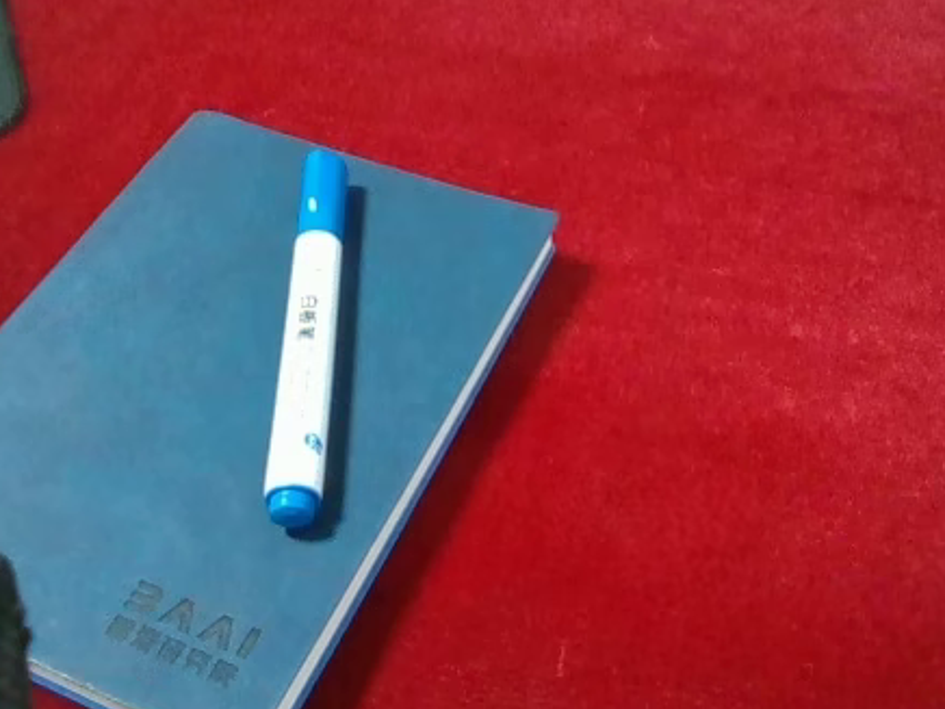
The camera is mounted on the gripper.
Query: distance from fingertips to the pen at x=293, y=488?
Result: 26.1 cm.
